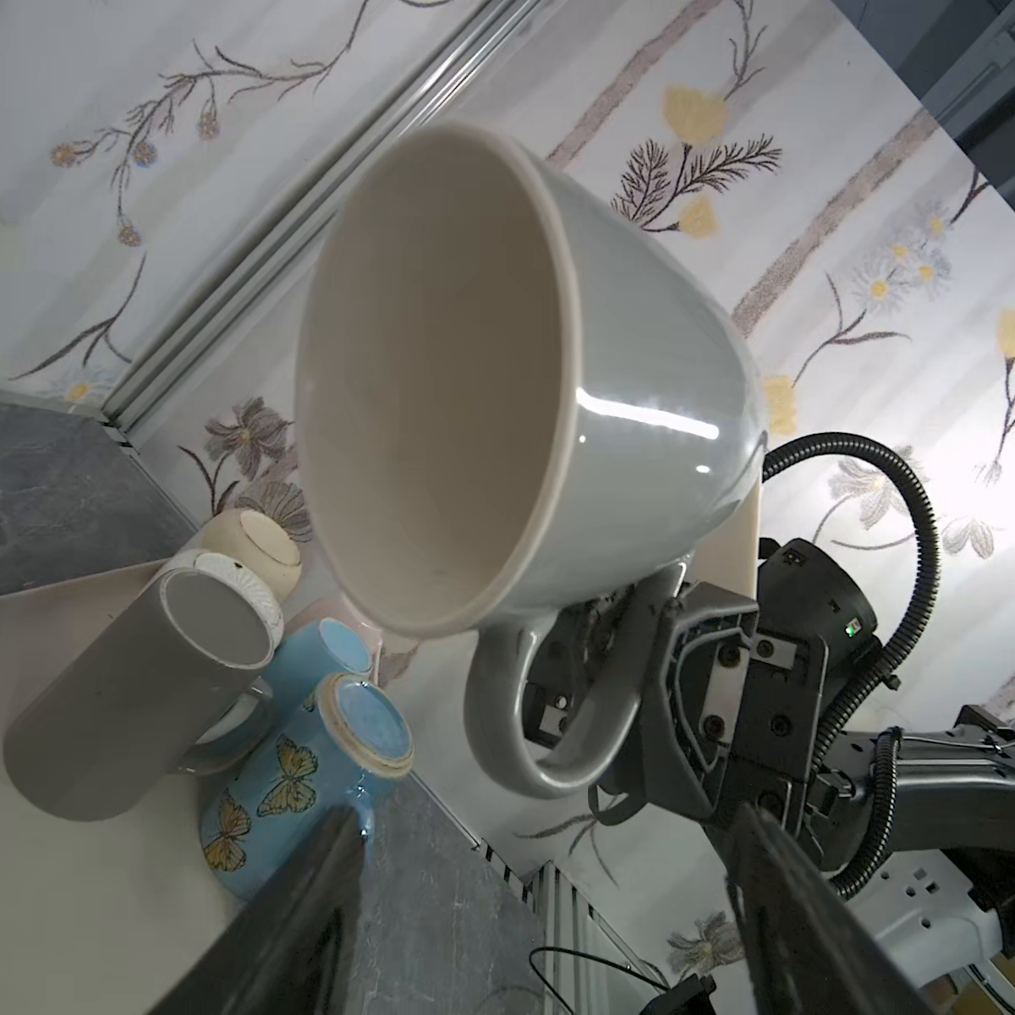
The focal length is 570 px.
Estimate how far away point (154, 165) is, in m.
0.523
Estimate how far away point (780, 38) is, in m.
0.695
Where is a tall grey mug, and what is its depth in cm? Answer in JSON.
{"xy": [107, 731], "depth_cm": 30.1}
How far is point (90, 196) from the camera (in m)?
0.499
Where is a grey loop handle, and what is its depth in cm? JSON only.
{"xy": [226, 748], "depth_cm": 37.8}
